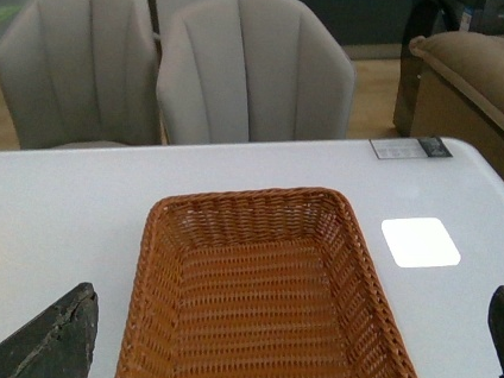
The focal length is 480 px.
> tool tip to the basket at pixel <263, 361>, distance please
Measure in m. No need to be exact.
0.39
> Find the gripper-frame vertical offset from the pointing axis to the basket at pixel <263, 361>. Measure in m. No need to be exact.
0.31 down
